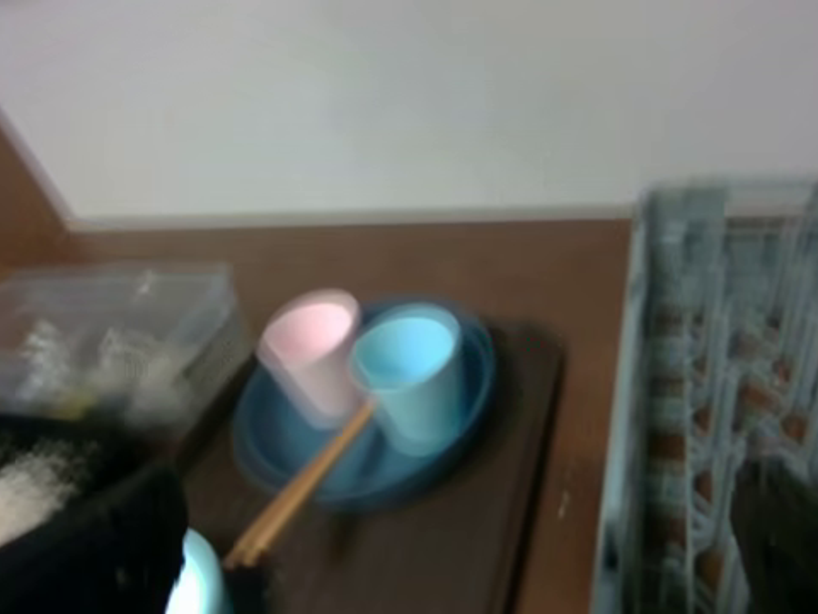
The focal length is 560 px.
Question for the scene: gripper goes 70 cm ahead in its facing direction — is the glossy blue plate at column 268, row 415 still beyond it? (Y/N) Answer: N
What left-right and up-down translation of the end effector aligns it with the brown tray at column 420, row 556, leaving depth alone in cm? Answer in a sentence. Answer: Lining the jaws up with the brown tray requires a translation of 1.8 cm left and 22.6 cm down.
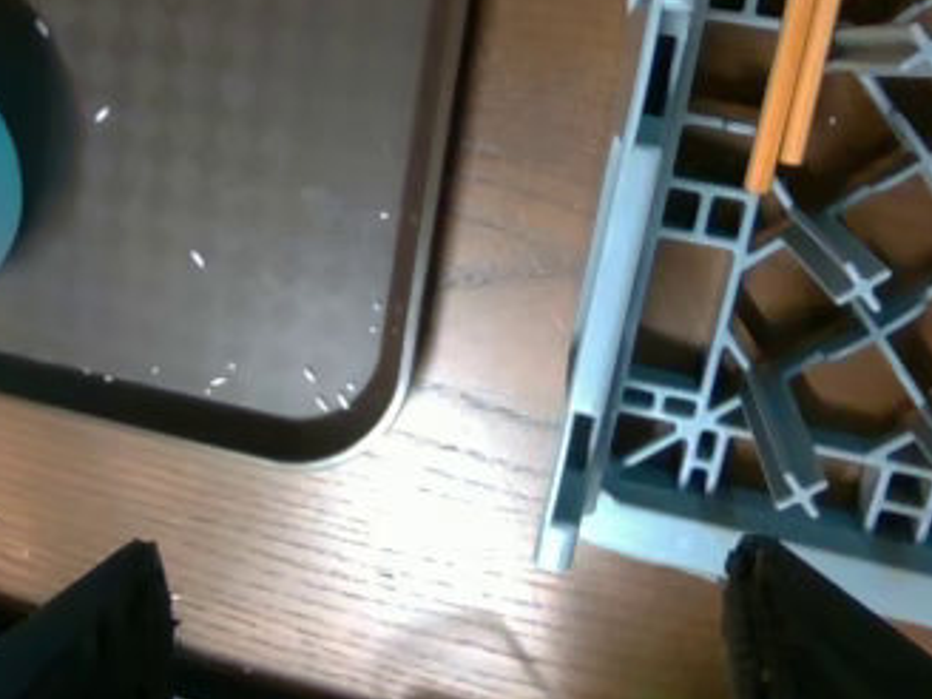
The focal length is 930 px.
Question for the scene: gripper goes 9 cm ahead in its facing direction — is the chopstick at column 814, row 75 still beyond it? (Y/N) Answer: Y
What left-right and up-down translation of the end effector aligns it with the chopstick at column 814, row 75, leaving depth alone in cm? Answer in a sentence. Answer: Lining the jaws up with the chopstick at column 814, row 75 requires a translation of 10.7 cm right and 1.6 cm up.
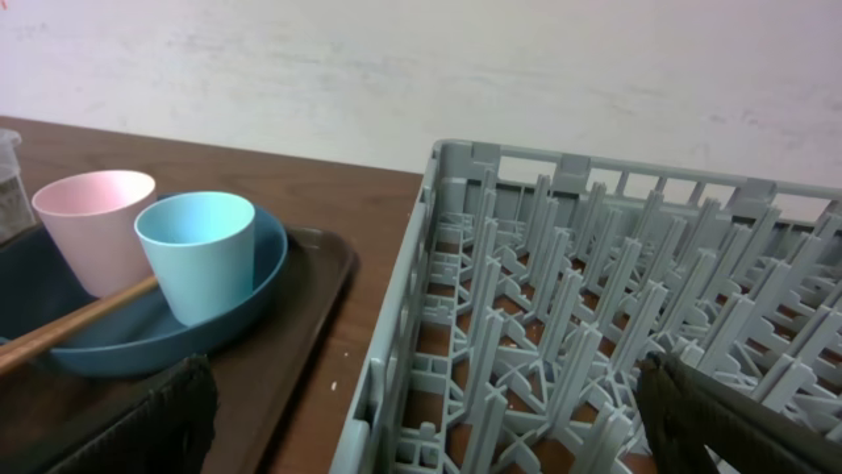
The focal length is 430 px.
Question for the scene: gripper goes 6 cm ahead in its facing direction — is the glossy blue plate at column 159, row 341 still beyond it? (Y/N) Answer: Y
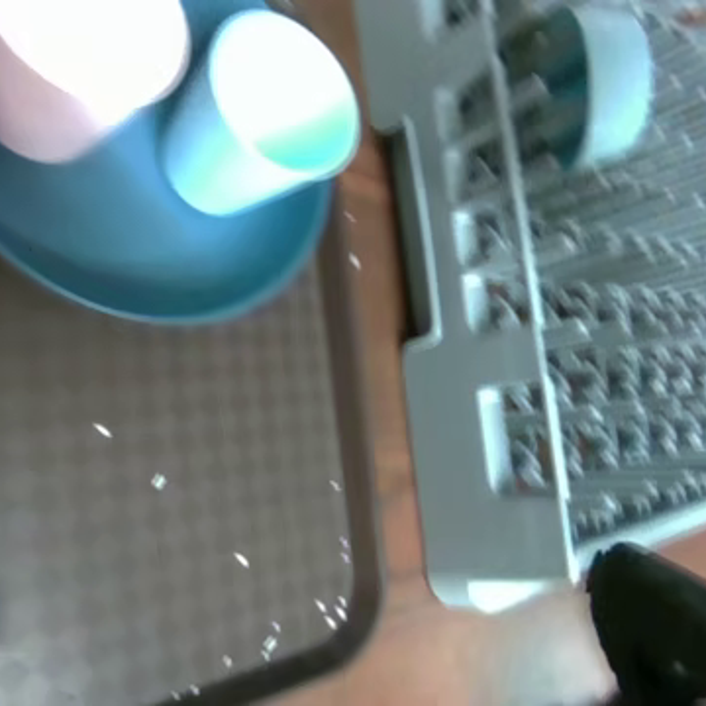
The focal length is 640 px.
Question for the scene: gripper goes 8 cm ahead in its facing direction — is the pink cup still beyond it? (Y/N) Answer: Y
